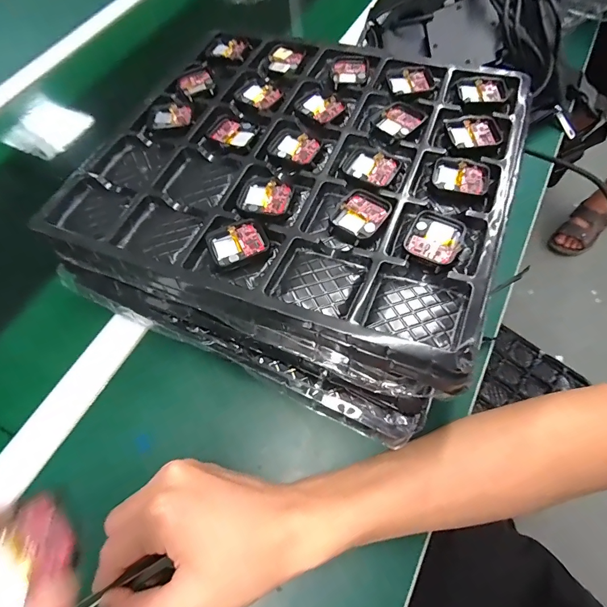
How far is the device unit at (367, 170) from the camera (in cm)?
31.4
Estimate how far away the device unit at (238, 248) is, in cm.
28.6
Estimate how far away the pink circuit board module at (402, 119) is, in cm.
34.0
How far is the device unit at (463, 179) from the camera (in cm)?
30.1
